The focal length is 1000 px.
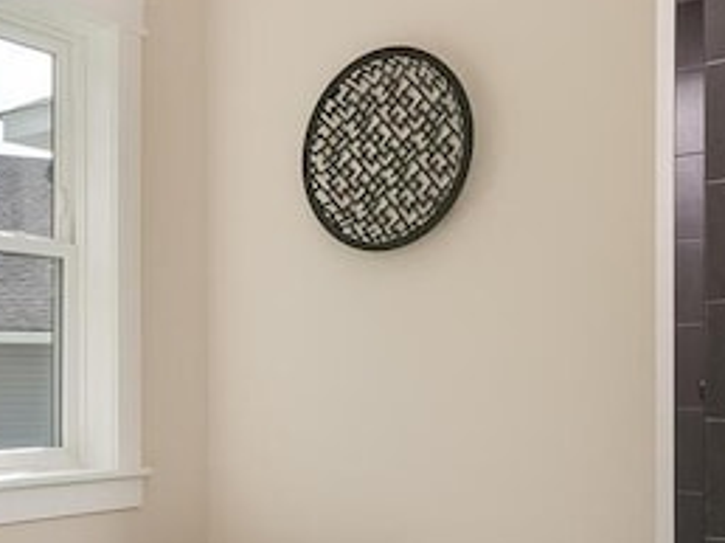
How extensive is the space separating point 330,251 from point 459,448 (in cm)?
66

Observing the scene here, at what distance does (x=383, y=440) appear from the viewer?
2607 millimetres

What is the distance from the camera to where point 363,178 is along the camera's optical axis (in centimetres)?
267

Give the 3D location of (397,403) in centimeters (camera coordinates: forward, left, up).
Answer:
(259, -9, -35)

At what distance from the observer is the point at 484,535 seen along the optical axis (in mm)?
2407

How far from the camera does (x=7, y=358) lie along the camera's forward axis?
8.42 ft

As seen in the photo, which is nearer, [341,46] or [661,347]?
[661,347]

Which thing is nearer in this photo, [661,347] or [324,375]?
[661,347]

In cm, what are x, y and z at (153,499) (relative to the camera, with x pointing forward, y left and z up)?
(277, 59, -65)

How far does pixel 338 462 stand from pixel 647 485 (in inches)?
33.5

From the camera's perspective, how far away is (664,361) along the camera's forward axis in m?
2.26

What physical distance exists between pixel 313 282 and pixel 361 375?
30cm

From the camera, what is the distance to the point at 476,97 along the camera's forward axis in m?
2.52

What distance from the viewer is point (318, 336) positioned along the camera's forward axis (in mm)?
2757

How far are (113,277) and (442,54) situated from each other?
104cm

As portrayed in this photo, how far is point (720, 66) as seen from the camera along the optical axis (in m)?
2.99

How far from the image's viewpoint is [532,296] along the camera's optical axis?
7.86 feet

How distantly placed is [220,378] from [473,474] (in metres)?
0.89

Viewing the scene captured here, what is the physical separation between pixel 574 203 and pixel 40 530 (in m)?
1.53

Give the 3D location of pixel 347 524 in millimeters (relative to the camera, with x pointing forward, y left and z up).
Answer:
(2653, 43, -686)
